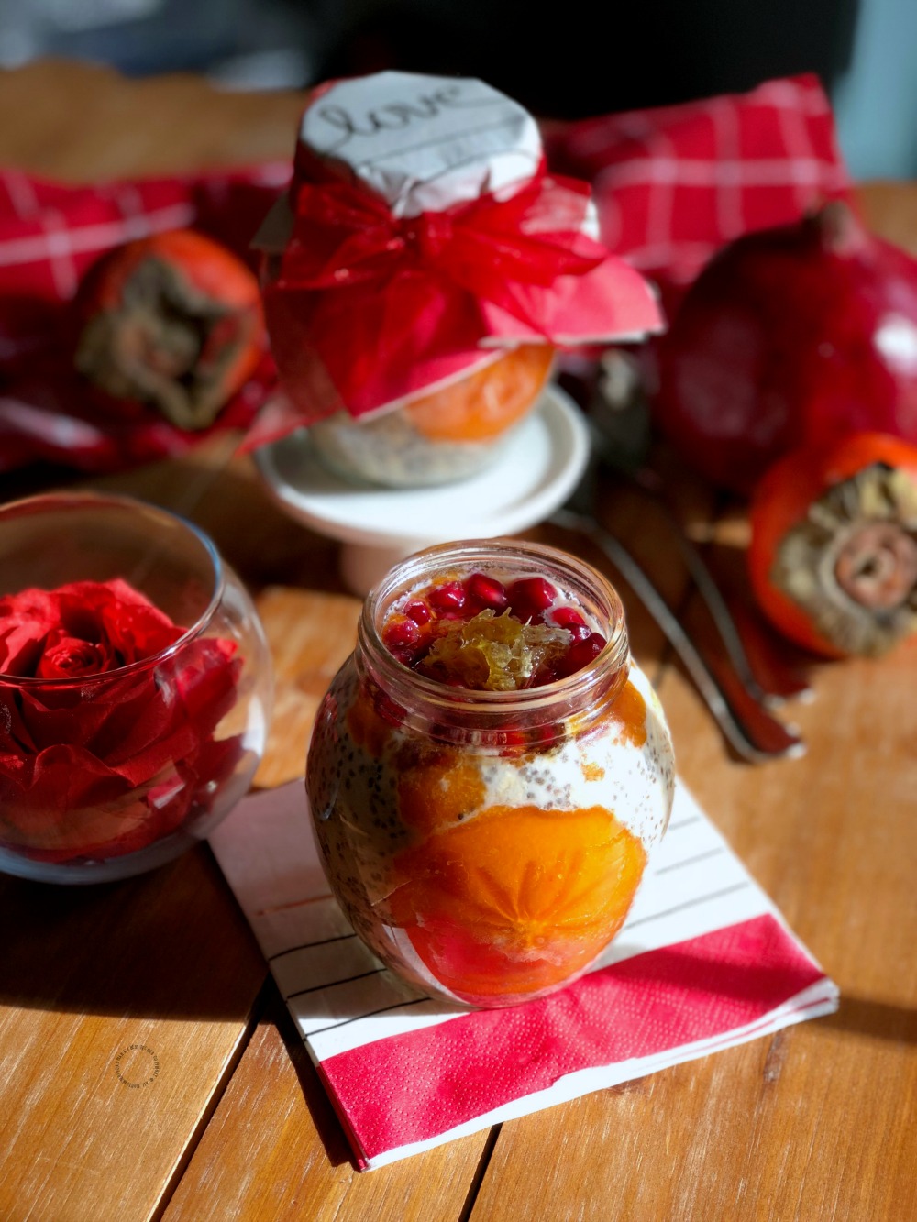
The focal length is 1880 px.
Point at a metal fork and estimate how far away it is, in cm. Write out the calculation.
Position in the image: (708, 676)
Opposite edges: (589, 417), (784, 756)
Apparent size = sqrt((784 - 589)^2 + (756 - 417)^2) = 391 px
Real size ≈ 11.7 cm
Depth = focal length * real size / apparent size = 1880 * 11.7 / 391 = 56.3 cm
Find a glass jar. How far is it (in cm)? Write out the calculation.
Position in the image: (490, 797)
Opposite edges: (475, 1006), (504, 544)
Apparent size = sqrt((504 - 475)^2 + (1006 - 544)^2) = 463 px
Real size ≈ 10.3 cm
Depth = focal length * real size / apparent size = 1880 * 10.3 / 463 = 41.8 cm
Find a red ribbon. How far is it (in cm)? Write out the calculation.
Position in the image: (443, 242)
Opposite edges: (289, 242), (607, 252)
Apparent size = sqrt((607 - 289)^2 + (252 - 242)^2) = 318 px
Real size ≈ 8.7 cm
Depth = focal length * real size / apparent size = 1880 * 8.7 / 318 = 51.4 cm
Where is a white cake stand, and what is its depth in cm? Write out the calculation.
Position in the image: (433, 509)
Opposite edges: (292, 516), (585, 465)
Apparent size = sqrt((585 - 292)^2 + (516 - 465)^2) = 297 px
Real size ≈ 9.1 cm
Depth = focal length * real size / apparent size = 1880 * 9.1 / 297 = 57.6 cm
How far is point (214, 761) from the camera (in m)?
0.464
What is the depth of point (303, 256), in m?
0.518
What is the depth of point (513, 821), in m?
0.409
